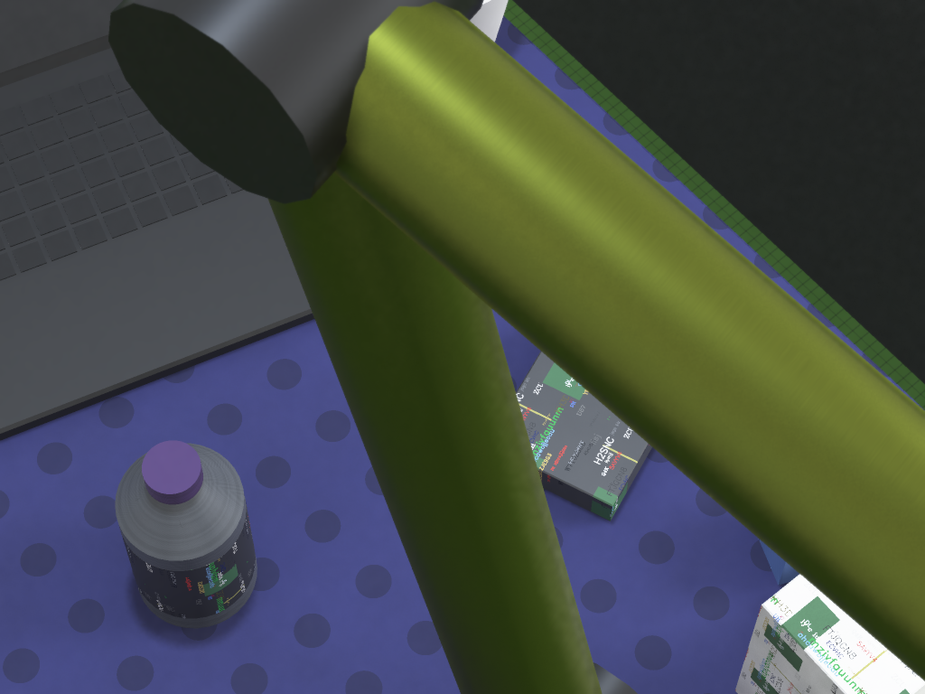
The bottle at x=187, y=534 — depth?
approx. 48.9 in

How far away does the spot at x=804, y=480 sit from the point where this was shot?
approx. 26.8 in

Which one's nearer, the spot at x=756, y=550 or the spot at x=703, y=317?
the spot at x=703, y=317

